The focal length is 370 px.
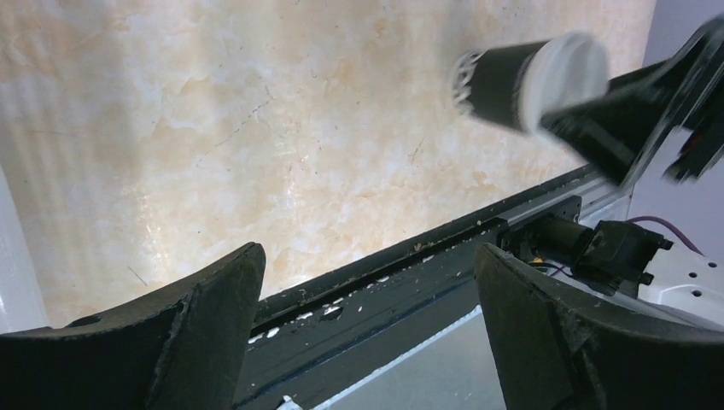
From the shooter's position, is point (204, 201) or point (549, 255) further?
point (549, 255)

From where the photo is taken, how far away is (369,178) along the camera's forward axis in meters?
0.345

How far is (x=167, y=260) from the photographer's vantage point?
265 mm

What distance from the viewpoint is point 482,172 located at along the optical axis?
440 mm

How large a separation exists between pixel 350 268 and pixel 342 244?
32mm

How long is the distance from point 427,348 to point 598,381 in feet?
1.413

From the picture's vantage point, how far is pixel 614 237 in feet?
1.455

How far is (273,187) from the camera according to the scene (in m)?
0.294

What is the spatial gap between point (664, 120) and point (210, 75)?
0.276m

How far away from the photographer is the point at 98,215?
232 mm

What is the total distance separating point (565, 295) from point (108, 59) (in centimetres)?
25.7

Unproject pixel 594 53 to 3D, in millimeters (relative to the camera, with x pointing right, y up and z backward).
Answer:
(177, 119, -285)

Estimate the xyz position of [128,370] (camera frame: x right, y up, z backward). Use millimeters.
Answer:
(-43, -30, -66)

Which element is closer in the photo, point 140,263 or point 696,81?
point 696,81

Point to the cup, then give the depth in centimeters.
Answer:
(522, 81), 28.6 centimeters

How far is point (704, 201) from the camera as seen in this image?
2.075ft

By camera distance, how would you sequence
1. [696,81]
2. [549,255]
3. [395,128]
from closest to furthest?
[696,81], [395,128], [549,255]

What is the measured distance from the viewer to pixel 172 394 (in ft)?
0.266
